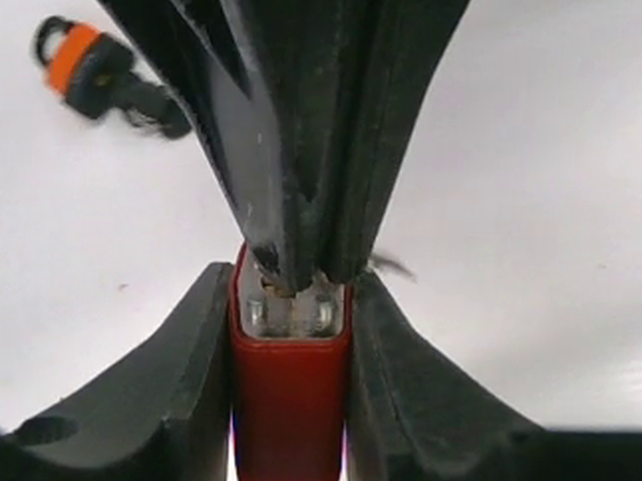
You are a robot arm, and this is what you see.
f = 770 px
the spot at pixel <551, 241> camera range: 0.30 m.
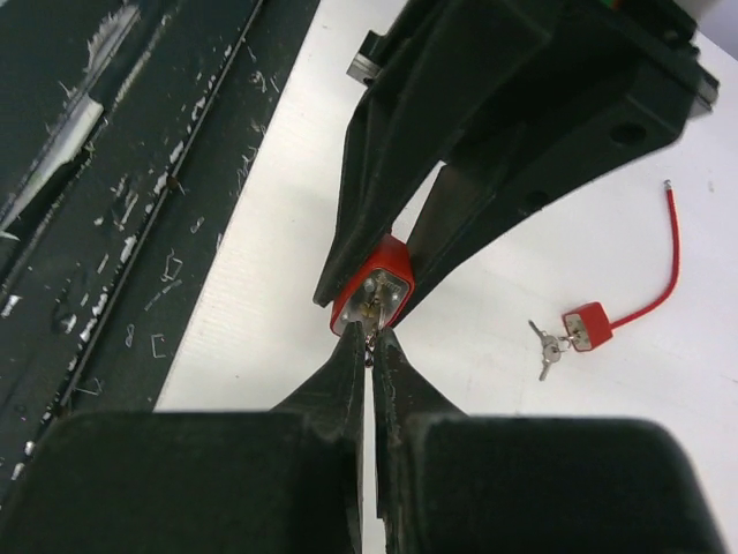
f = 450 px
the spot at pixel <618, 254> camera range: 0.43 m.
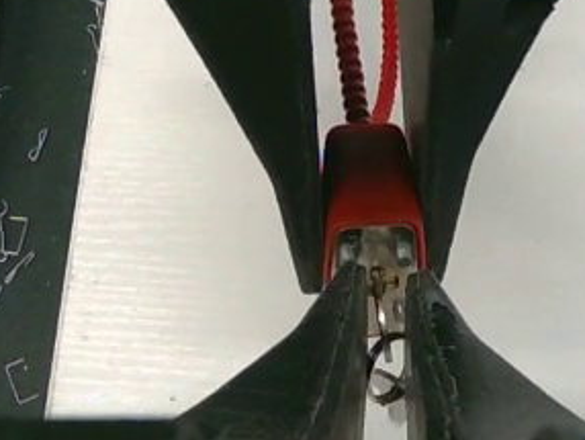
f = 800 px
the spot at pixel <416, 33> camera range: 0.14 m.
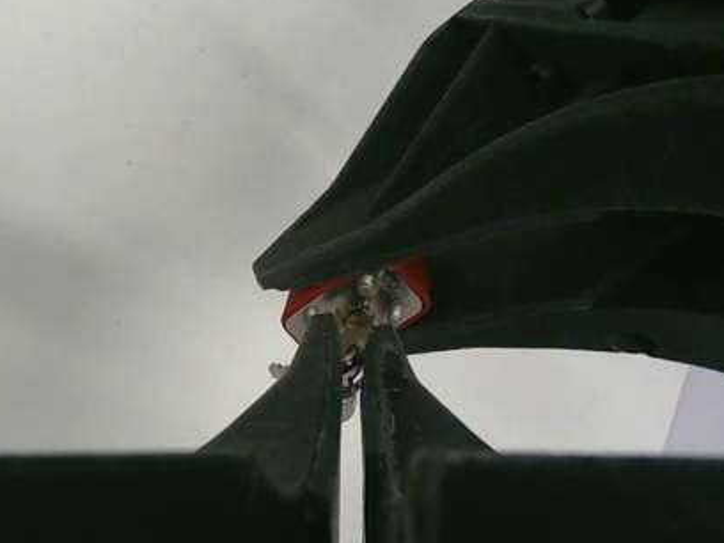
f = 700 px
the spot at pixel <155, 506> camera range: 0.03 m.
